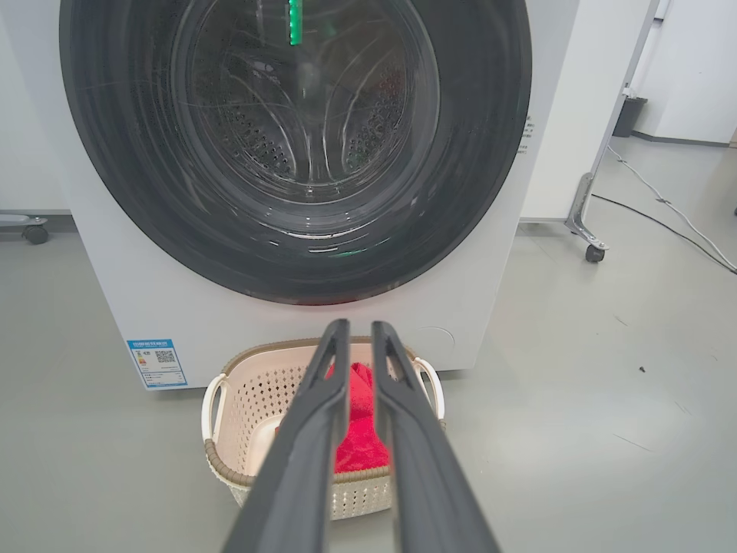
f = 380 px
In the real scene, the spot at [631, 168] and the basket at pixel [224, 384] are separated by 238.3 cm, point to point.
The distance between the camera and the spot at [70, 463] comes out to 52.3 cm.
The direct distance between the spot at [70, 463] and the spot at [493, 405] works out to 64.5 cm.
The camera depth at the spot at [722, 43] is 236.7 cm.
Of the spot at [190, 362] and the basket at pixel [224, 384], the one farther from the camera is the spot at [190, 362].
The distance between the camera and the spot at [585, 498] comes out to 51.8 cm.
